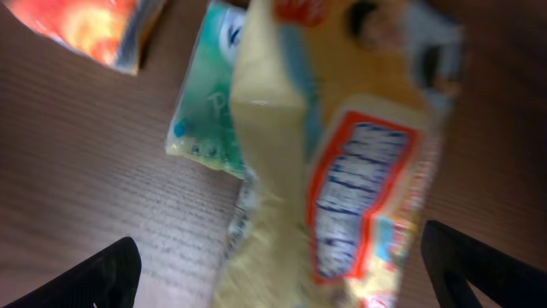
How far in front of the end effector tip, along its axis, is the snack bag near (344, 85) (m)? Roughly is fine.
0.05
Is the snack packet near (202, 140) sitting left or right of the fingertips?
left
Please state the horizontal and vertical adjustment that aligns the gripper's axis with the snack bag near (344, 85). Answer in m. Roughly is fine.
right: 0.03 and up: 0.05
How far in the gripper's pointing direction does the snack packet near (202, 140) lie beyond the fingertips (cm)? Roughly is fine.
4
